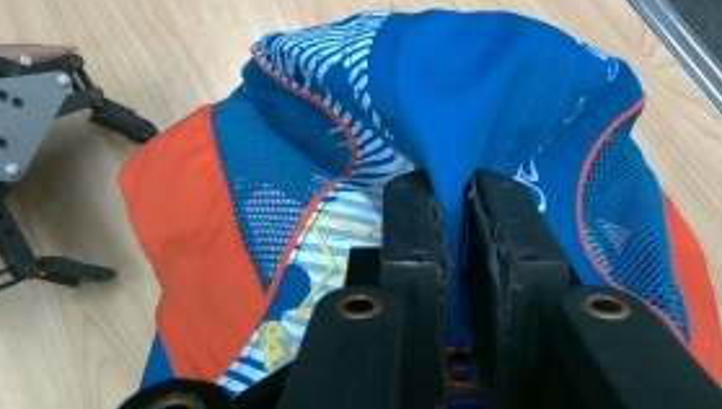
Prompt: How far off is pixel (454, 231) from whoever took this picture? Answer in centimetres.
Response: 9.6

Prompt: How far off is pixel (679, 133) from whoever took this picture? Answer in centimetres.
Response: 41.3

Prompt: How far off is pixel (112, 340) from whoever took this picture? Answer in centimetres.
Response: 35.7

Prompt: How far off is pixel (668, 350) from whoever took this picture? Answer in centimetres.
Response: 5.9

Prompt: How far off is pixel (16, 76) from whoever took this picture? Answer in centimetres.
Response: 28.0

